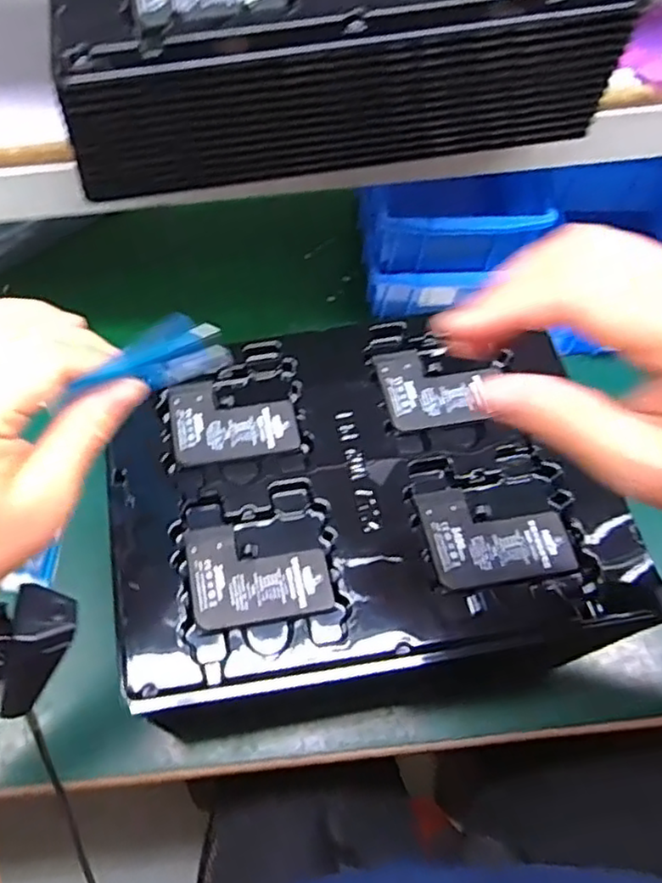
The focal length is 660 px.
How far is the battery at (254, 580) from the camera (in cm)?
36.7
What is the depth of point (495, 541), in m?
0.370
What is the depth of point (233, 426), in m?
0.413
